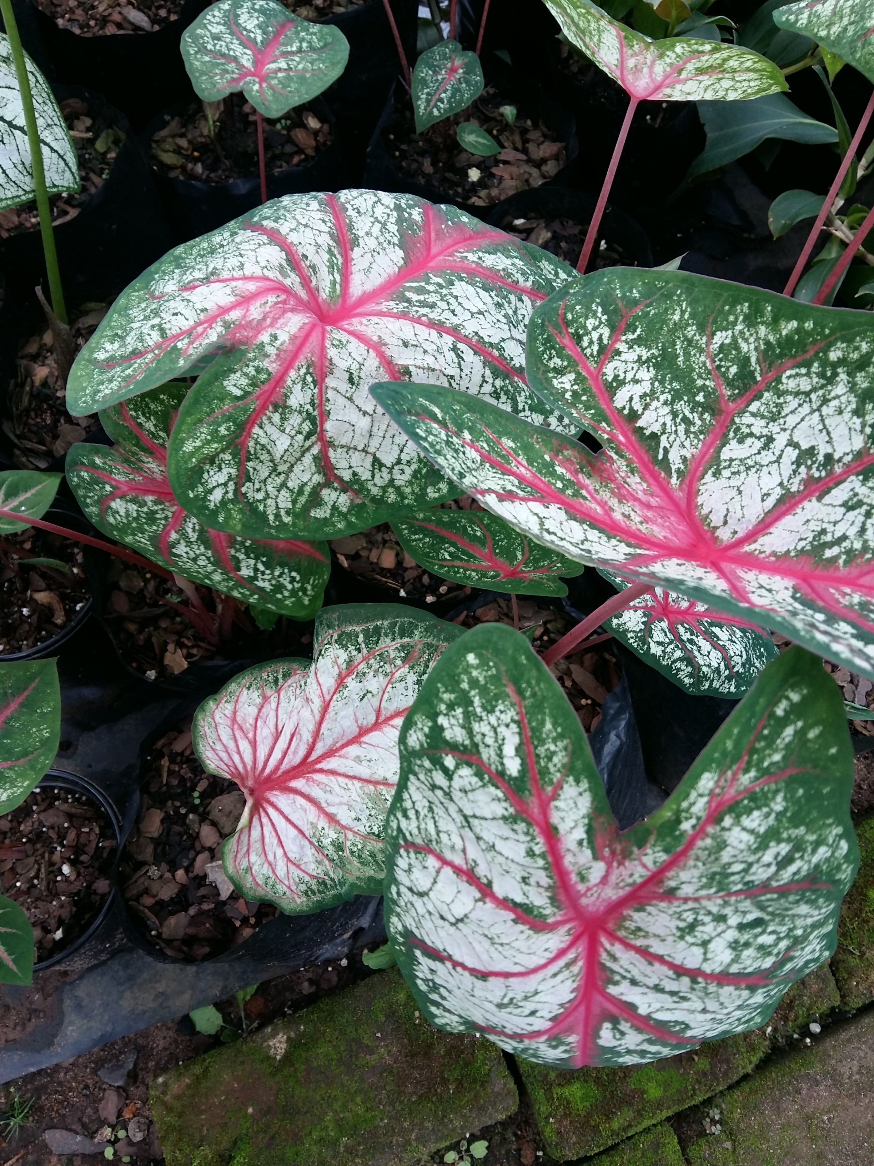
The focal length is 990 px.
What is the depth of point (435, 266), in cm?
38.1
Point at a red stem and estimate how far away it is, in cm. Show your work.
Location: (607, 185)
Opposite edges: (579, 272), (635, 97)
Apparent span = √((635 − 579)² + (272 − 97)²) = 184 px
Real span ≈ 9.0 cm
Depth = focal length × real span ÷ apparent span = 990 × 9.0 ÷ 184 = 48.4 cm
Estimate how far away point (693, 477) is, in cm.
31.3
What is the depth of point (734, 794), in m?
0.28
